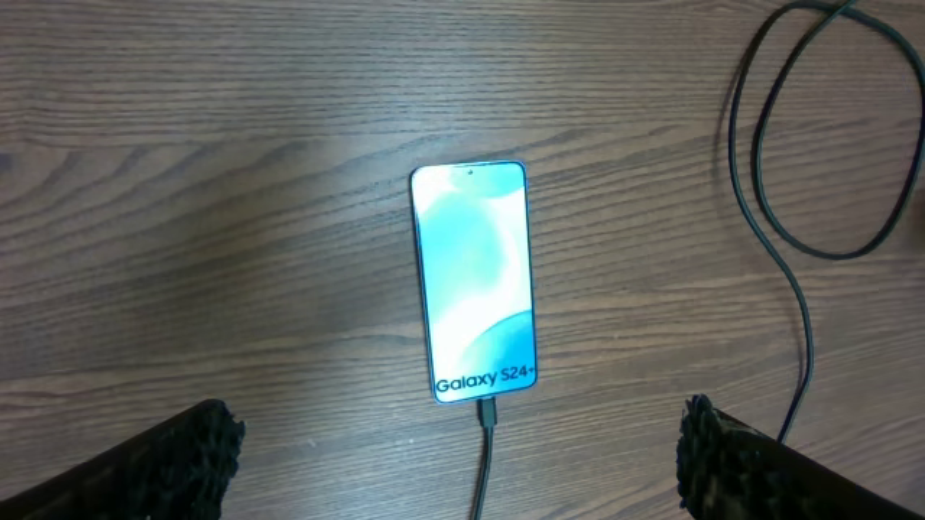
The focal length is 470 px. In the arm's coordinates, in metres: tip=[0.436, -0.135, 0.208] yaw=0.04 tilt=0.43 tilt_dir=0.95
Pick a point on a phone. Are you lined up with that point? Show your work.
Phone: pixel (467, 195)
Where the gripper would land: (371, 273)
Error right in the image ≈ 0.060 m
Error up in the image ≈ 0.050 m
Image right, in the arm's axes = (cos(yaw), sin(yaw)) = (cos(0.04), sin(0.04)) = (0.999, 0.040)
Image up, in the arm's axes = (-sin(yaw), cos(yaw)) = (-0.040, 0.999)
Move = error right · image right + error up · image up = 0.060 · (0.999, 0.040) + 0.050 · (-0.040, 0.999) = (0.058, 0.052) m
Target = tip + move = (0.436, -0.135) + (0.058, 0.052) = (0.494, -0.083) m
Distance to move = √(0.058² + 0.052²) = 0.078 m
Lined up (within 0.02 m)? 0.078 ≥ 0.02, so no
